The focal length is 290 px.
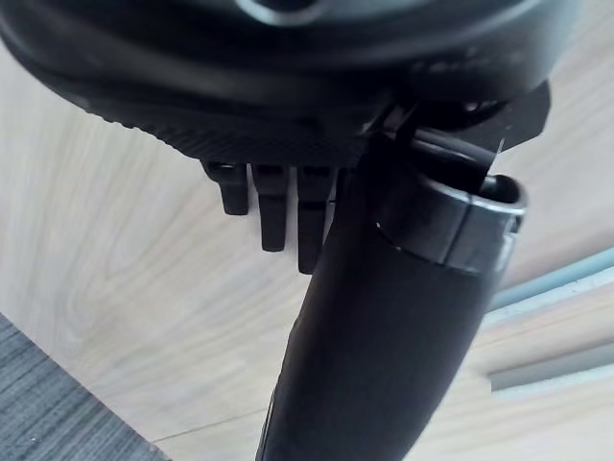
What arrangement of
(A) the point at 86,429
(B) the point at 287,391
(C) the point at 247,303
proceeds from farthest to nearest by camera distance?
1. (A) the point at 86,429
2. (C) the point at 247,303
3. (B) the point at 287,391

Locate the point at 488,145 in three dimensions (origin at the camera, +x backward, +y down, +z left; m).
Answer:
(-0.051, -0.018, -0.030)

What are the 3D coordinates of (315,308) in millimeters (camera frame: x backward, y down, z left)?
(-61, 13, 1)

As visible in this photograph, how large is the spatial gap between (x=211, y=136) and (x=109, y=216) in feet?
0.655

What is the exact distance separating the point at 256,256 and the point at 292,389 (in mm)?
126

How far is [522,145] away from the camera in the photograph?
0.105 metres

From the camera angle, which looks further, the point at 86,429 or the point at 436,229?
the point at 86,429

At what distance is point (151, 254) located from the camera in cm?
22.1

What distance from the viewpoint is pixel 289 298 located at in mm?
198

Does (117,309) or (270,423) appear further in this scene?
(117,309)

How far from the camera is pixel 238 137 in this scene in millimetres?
63

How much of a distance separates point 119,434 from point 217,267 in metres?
0.522

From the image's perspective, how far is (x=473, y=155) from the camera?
0.164 ft

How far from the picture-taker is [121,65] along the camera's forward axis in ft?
0.137

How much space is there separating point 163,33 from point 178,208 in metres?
0.165

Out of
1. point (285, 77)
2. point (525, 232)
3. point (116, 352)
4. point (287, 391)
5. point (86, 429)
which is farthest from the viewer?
point (86, 429)

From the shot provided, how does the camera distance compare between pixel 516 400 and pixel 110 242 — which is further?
pixel 110 242

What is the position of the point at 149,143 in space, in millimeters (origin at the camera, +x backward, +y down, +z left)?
(-165, -58, 97)

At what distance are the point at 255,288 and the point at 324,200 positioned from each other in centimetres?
11.0

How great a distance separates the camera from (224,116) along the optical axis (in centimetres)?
5.3

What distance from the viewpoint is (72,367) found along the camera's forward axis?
0.467 metres

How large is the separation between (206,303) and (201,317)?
0.022m

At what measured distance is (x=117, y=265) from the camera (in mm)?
247
